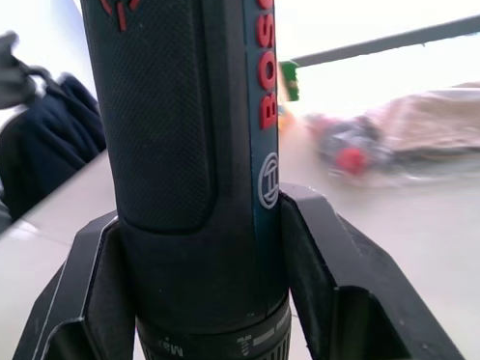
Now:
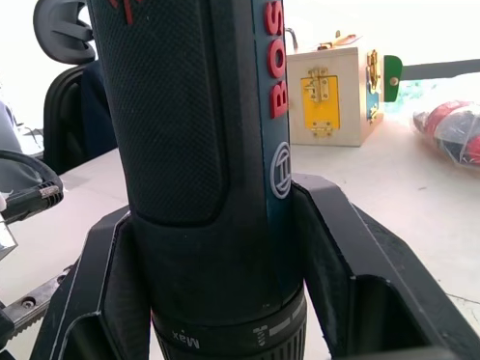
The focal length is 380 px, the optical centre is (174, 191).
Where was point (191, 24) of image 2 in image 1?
on the gripper
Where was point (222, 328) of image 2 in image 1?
on the gripper
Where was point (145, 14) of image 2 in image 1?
on the gripper
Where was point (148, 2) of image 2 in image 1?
on the gripper
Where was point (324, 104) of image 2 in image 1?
hidden
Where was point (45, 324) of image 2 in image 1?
on the gripper
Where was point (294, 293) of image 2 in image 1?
on the gripper
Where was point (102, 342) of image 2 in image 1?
on the gripper
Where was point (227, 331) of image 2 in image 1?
on the gripper
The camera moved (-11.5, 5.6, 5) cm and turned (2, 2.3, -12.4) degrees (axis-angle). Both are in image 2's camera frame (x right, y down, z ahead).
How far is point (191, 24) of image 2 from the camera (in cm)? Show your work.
Same point in image 1: it moves with the camera, so can't triangulate
Depth ≈ 5.9 cm
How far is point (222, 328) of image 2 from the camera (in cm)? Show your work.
Same point in image 1: it moves with the camera, so can't triangulate
Depth ≈ 8.0 cm
